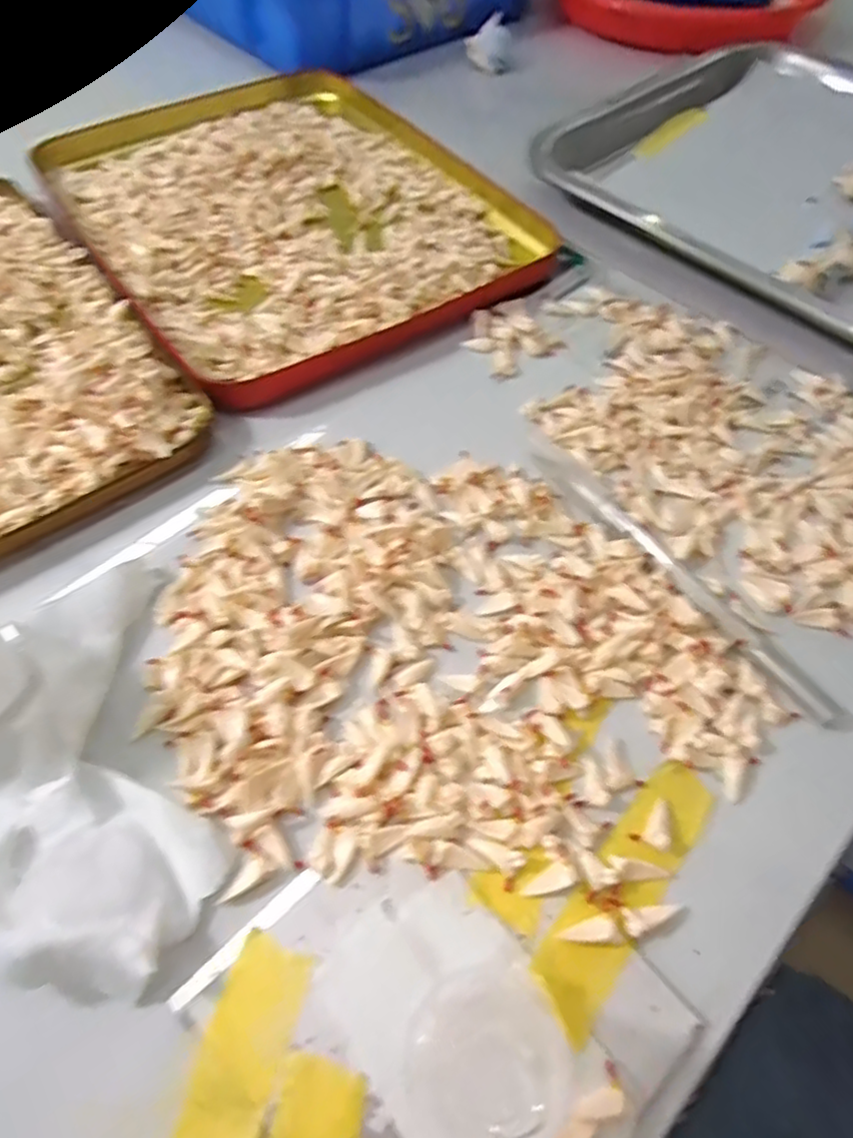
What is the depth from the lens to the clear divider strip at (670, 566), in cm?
23.8
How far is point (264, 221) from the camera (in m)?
0.348
